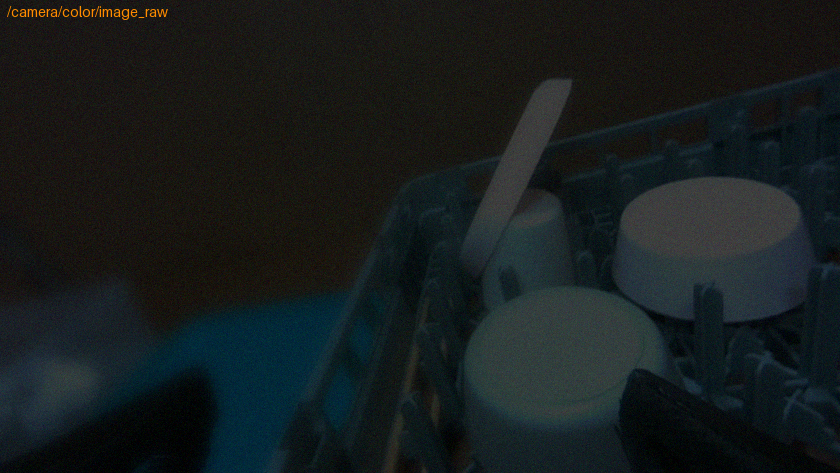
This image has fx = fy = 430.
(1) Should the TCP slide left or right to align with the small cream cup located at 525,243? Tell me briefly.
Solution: Hmm, right.
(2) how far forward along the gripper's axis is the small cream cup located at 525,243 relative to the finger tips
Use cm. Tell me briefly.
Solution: 19.3 cm.
